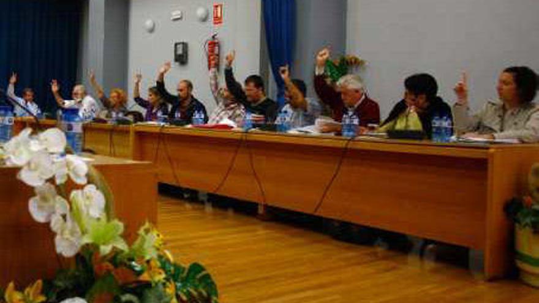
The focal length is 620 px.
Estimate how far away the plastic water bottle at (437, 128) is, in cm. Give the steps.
Edges: (436, 115), (436, 141)
Actual span ≈ 13.7 cm
Apparent span = 141 − 115 = 26 px
Distance from the camera = focal length × actual span / apparent span = 620 × 13.7 / 26 = 326.7 cm
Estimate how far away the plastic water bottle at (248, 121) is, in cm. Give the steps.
Edges: (247, 111), (247, 130)
Actual span ≈ 13.4 cm
Apparent span = 130 − 111 = 19 px
Distance from the camera = focal length × actual span / apparent span = 620 × 13.4 / 19 = 437.3 cm
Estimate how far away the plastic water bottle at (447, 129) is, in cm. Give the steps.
Edges: (446, 116), (447, 142)
Actual span ≈ 13.3 cm
Apparent span = √((447 − 446)² + (142 − 116)²) = 26 px
Distance from the camera = focal length × actual span / apparent span = 620 × 13.3 / 26 = 317.2 cm
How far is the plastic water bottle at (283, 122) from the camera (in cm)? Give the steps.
Edges: (281, 110), (283, 132)
Actual span ≈ 15.0 cm
Apparent span = √((283 − 281)² + (132 − 110)²) = 22 px
Distance from the camera = focal length × actual span / apparent span = 620 × 15.0 / 22 = 422.7 cm
